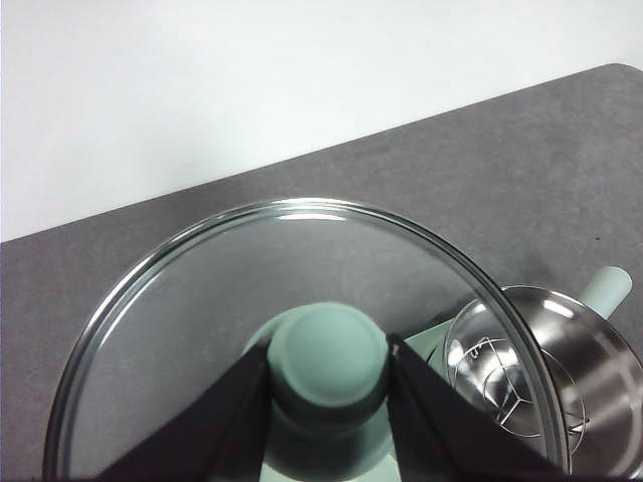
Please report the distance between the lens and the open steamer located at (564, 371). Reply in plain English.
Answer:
The open steamer located at (564, 371) sits about 14.9 inches away.
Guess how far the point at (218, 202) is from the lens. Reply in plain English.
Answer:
Around 23.3 inches.
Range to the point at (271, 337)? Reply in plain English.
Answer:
Somewhere near 4.6 inches.
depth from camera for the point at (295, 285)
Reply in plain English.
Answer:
That's 7.1 inches.
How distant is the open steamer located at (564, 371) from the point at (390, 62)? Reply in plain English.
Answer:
Estimated: 16.6 inches.
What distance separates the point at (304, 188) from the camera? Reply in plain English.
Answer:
I'd estimate 24.2 inches.
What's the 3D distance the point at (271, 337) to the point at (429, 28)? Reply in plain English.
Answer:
Just about 22.6 inches.
